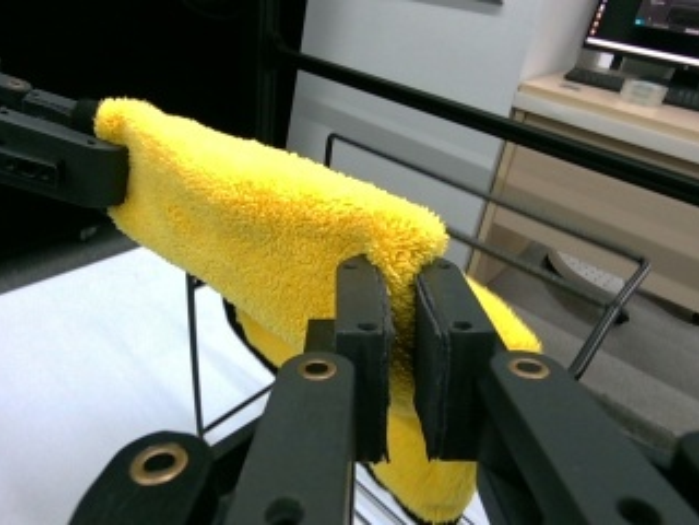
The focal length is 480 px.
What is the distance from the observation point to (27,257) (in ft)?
5.194

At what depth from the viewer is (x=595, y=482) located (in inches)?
1.91

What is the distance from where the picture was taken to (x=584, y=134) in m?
1.229

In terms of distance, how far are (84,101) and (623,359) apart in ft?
5.605

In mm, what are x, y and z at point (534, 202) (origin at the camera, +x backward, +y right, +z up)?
(-1403, 547, 178)

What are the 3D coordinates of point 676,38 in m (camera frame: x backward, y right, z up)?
(-1.361, 0.946, 0.650)

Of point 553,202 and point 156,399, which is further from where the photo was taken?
point 553,202

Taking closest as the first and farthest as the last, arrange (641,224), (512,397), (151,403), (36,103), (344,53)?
(512,397) → (36,103) → (151,403) → (641,224) → (344,53)

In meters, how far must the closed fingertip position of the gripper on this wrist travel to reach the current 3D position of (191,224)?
0.071

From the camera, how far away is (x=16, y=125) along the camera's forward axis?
0.483ft

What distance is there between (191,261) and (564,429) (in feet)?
0.431

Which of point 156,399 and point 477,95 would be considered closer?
point 156,399

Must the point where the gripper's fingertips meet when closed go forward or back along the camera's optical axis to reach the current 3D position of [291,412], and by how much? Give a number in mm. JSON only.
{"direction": "back", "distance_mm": 53}

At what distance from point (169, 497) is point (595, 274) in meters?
1.913

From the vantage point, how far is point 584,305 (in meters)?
1.745

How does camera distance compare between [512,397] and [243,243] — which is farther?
[243,243]

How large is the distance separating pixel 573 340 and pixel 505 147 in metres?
0.693

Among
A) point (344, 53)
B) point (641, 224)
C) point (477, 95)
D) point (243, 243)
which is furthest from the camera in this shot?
point (344, 53)

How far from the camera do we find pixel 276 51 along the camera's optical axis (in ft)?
4.679

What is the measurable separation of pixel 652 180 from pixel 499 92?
1.827ft

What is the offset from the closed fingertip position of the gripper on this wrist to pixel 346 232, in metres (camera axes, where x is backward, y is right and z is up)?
(0.001, -0.010, 0.013)

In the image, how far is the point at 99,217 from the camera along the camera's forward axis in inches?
66.75

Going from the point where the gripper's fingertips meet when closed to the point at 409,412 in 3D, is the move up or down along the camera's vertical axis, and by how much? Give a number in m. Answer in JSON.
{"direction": "down", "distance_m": 0.025}

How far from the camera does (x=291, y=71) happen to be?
5.377ft

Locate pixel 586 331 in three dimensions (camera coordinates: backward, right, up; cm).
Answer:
(-162.4, 81.5, -23.7)

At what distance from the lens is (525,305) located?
1.708m

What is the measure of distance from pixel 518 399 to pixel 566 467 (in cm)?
1.2
